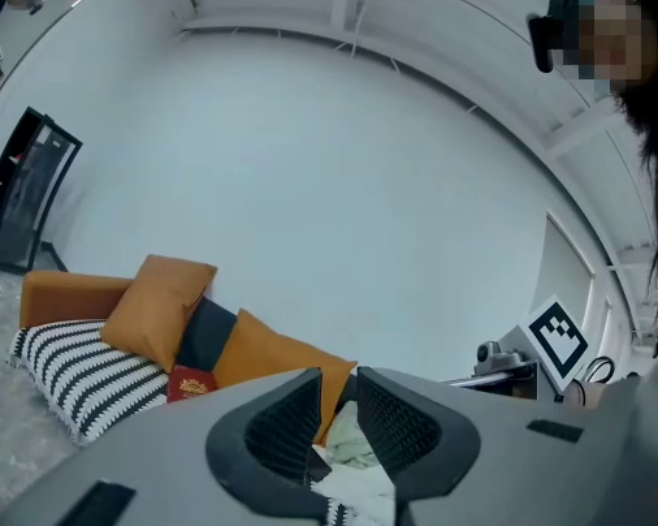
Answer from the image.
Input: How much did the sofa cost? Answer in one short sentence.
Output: The photo doesn't show the sofa's price, so I can't tell.
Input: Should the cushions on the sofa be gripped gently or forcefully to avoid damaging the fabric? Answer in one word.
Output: Gently
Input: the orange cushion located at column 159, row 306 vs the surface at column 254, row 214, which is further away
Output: surface at column 254, row 214
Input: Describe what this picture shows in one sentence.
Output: A wide-angle view past a gripper's dark jaws shows a sofa with orange-brown cushions, a black-and-white striped cloth and a small red booklet against a plain white wall, with a black-and-white square marker off to the right.
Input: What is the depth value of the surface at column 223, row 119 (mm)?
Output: 1109
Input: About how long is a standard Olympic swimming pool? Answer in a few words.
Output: 50 metres
